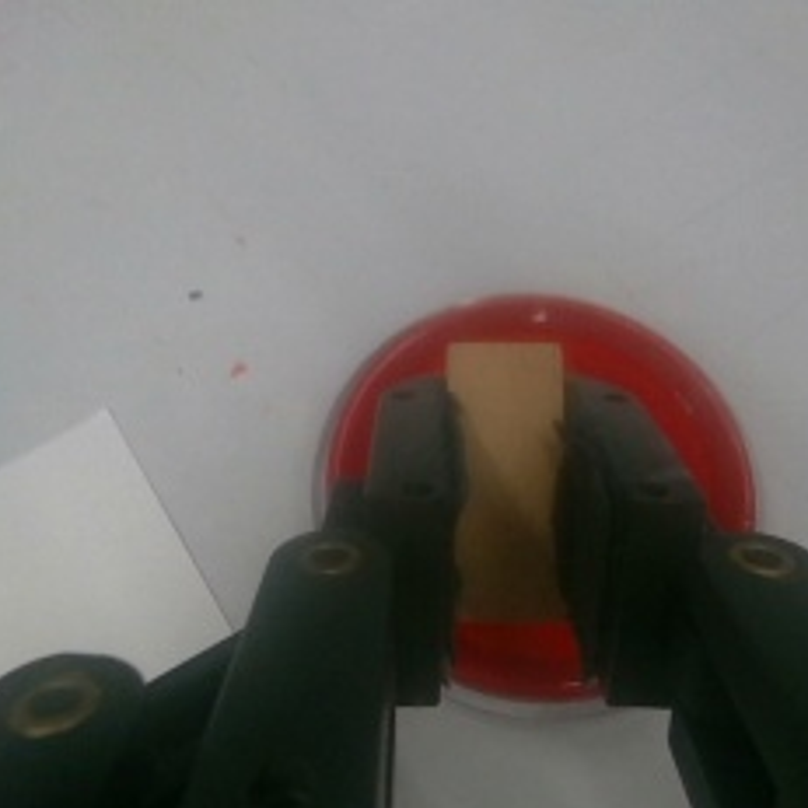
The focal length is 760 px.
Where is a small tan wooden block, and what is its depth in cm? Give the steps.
Location: (505, 376)
Endpoints: (505, 343), (508, 620)
Span in the image = √((508 - 505)² + (620 - 343)²) = 277 px
Physical span ≈ 3.7 cm
Depth = focal length × physical span / span in the image = 760 × 3.7 / 277 = 10.2 cm
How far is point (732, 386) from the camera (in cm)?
15.9
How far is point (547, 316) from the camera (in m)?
0.149
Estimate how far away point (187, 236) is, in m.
0.175
